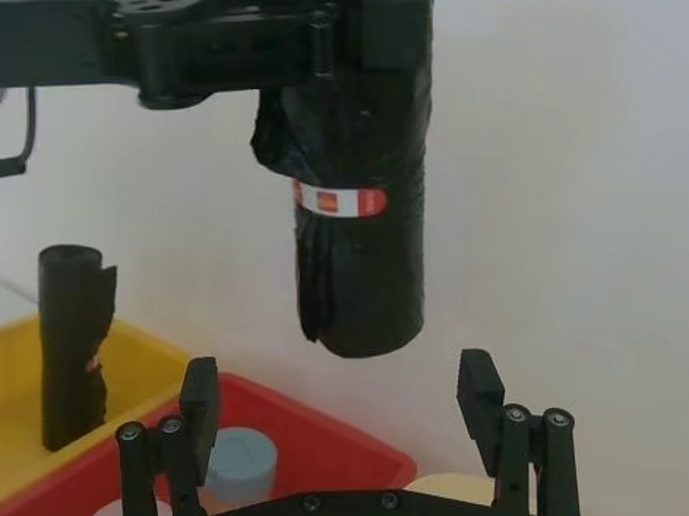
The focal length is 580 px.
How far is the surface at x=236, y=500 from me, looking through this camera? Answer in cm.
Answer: 35.5 centimetres.
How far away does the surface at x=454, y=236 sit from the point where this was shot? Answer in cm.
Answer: 41.4 centimetres.
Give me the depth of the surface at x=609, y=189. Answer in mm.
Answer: 355 millimetres.
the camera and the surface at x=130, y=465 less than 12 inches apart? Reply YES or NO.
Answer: YES.
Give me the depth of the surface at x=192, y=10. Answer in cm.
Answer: 14.4 centimetres.
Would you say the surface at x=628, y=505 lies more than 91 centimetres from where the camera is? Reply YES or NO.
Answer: NO.
